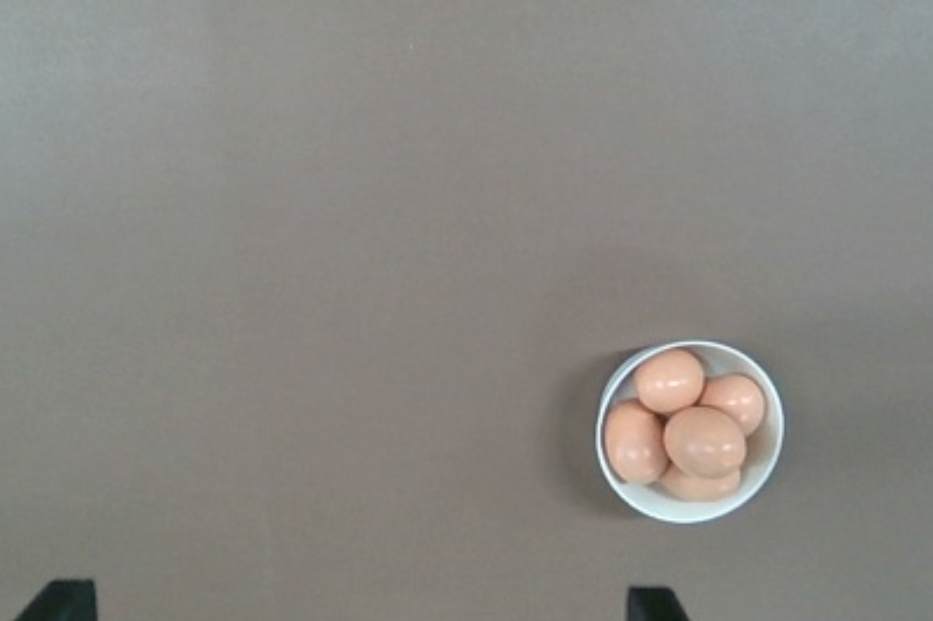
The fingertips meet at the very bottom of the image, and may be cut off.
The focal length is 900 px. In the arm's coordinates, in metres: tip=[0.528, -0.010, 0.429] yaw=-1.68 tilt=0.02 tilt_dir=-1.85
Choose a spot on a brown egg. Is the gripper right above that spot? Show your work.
Brown egg: at (634, 431)
Where the gripper would land: (395, 292)
Offset right in the picture ≈ 0.148 m
Offset up in the picture ≈ -0.086 m
Picture right, in the arm's axes = (cos(yaw), sin(yaw)) = (cos(-1.68), sin(-1.68)) = (-0.109, -0.994)
Picture up, in the arm's axes = (-sin(yaw), cos(yaw)) = (0.994, -0.109)
Move = offset right × picture right + offset up × picture up = 0.148 × (-0.109, -0.994) + (-0.086) × (0.994, -0.109) = (-0.102, -0.138) m
Target = tip + move = (0.528, -0.010) + (-0.102, -0.138) = (0.426, -0.148) m
Distance to move = √((-0.102)² + (-0.138)²) = 0.172 m
Lined up (within 0.02 m)? 0.172 ≥ 0.02, so no
